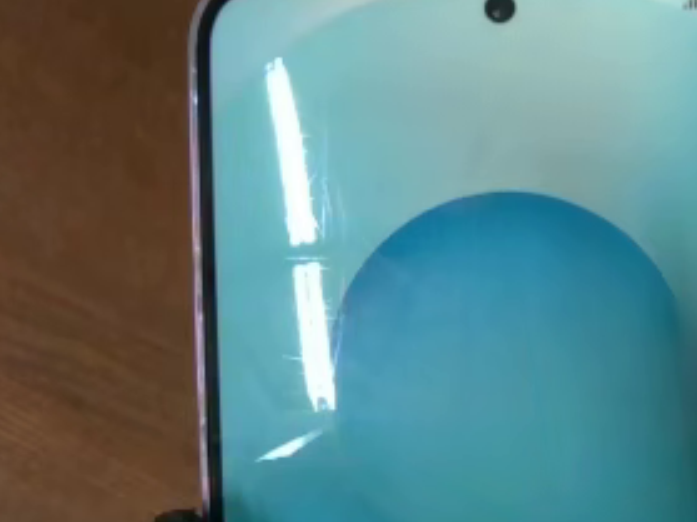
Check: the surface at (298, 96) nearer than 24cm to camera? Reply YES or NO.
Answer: YES
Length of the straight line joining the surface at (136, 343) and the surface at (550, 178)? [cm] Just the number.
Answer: 25.7
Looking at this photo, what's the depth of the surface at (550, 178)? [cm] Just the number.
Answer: 8.8
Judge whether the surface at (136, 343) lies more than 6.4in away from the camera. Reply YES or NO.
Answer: YES
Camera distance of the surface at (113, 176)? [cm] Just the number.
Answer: 32.6
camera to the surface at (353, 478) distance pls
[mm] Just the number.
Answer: 94
